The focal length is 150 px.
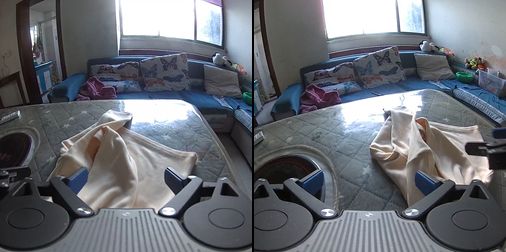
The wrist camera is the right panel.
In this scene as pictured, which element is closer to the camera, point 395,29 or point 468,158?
point 468,158

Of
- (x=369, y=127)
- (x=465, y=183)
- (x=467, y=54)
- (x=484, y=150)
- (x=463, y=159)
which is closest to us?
(x=484, y=150)

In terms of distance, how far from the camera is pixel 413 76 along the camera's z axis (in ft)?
6.267

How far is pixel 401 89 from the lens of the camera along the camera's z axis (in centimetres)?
150.2

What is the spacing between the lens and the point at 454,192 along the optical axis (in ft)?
0.267

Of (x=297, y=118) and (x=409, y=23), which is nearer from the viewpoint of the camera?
(x=297, y=118)

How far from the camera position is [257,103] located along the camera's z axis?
2208 millimetres

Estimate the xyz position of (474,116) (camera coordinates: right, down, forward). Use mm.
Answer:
(309, -35, 395)

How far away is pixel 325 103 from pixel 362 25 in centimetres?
186.5

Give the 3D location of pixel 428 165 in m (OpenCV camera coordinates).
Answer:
(0.068, 0.054, 0.187)

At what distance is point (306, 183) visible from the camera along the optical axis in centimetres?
9.6

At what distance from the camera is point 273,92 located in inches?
123.74

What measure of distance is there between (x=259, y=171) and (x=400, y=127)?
36.2 cm

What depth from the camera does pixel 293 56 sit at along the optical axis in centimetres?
140.6

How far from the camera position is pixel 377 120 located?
396 millimetres

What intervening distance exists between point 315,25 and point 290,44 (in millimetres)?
391

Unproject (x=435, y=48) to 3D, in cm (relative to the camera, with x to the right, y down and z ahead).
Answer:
(88.1, -123.1, 192.3)

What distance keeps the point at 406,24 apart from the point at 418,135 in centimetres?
298.6

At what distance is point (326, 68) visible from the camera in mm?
1549

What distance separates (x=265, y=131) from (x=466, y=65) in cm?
234.7

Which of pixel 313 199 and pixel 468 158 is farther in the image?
pixel 468 158

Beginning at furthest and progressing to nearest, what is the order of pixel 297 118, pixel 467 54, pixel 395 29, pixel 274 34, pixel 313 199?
pixel 395 29 > pixel 467 54 > pixel 274 34 > pixel 297 118 > pixel 313 199

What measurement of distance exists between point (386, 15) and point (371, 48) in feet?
3.118
